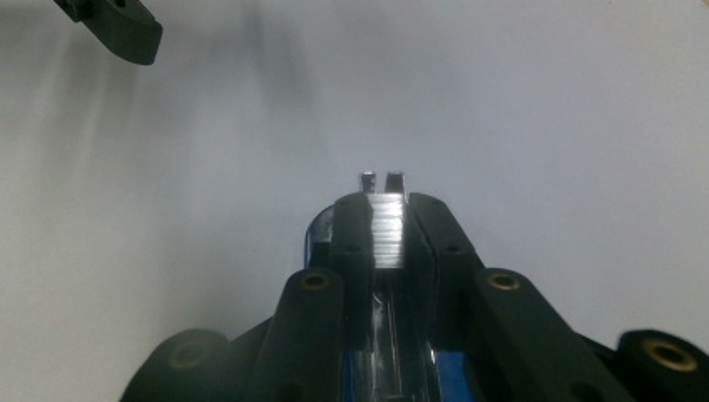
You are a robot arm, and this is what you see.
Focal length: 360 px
Quick check: how far is the ridged silver strip at (387, 230) from the surface at (647, 263)?
A: 24.4 cm
B: 12.3 cm
B
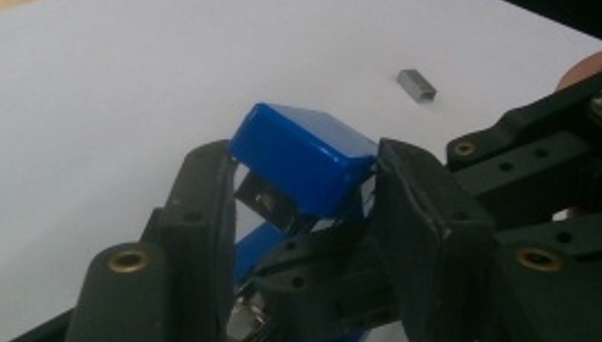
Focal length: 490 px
Quick check: how far is the surface at (517, 187) from the glossy blue plastic stapler at (302, 156)?
A: 13.8 cm
B: 3.5 cm
C: 6.9 cm
C
